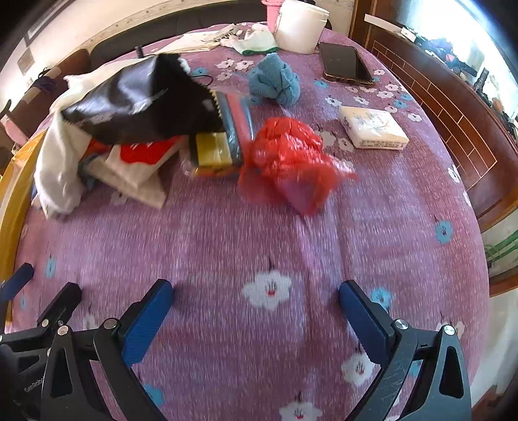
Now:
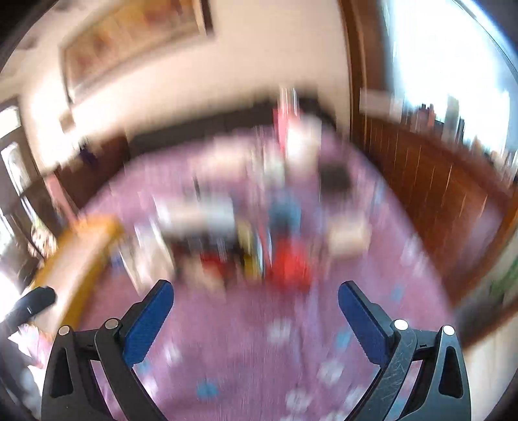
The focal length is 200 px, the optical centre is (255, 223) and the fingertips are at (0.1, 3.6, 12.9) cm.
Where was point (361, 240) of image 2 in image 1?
[395, 137]
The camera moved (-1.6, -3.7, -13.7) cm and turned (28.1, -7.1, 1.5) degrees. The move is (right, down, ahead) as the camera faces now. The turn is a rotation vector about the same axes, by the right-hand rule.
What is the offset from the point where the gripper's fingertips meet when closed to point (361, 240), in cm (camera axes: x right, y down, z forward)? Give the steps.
Match in image 1: (395, 137)
Lens distortion: too large to triangulate
Estimated depth ≈ 28.7 cm
Right of the camera ≈ 16.9 cm
Down from the camera ≈ 2.8 cm
Offset = (right, down, depth) − fingertips = (16.9, 2.8, 28.7) − (0.1, 3.6, 12.9) = (16.8, -0.8, 15.8) cm
Between the fingers? no
